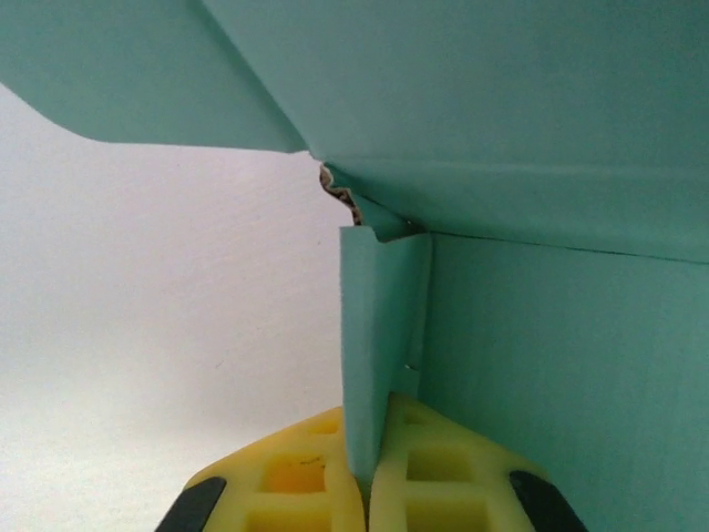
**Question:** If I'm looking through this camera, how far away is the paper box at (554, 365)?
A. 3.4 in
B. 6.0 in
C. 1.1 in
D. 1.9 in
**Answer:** A

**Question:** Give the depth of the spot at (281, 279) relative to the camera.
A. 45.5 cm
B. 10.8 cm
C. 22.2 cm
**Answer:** B

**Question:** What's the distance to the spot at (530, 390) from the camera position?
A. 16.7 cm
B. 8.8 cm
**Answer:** B

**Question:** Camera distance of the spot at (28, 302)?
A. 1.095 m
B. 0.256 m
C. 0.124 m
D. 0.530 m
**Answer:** C

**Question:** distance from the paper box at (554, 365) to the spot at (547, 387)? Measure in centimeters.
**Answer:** 0.5 cm

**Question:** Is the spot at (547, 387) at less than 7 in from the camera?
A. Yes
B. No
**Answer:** A

